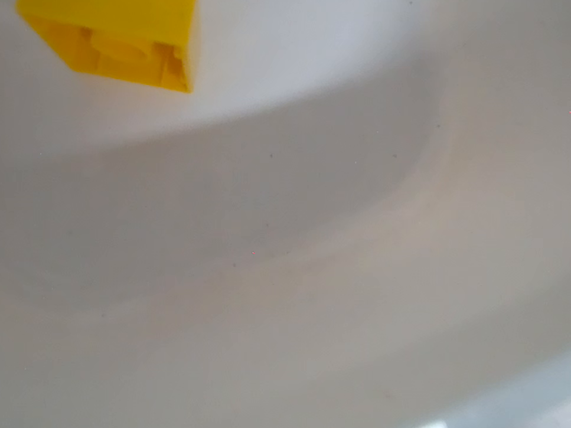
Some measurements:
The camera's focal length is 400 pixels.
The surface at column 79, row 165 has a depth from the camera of 0.094 m.
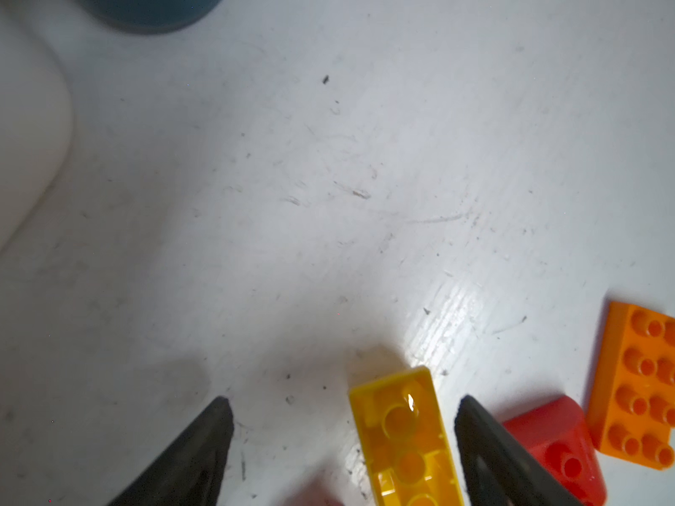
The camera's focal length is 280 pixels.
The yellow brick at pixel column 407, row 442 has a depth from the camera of 0.109 m.
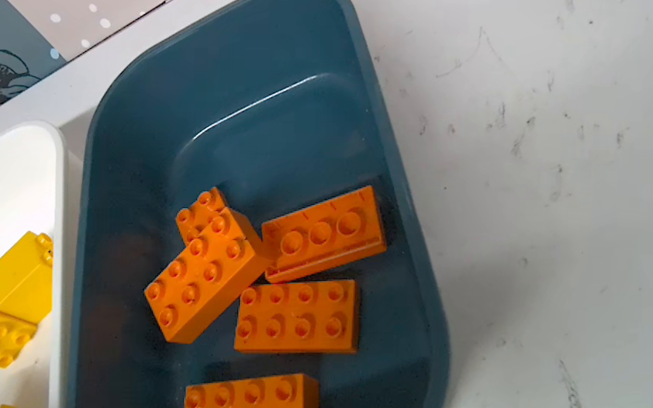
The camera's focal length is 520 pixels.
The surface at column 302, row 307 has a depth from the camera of 0.256 m.
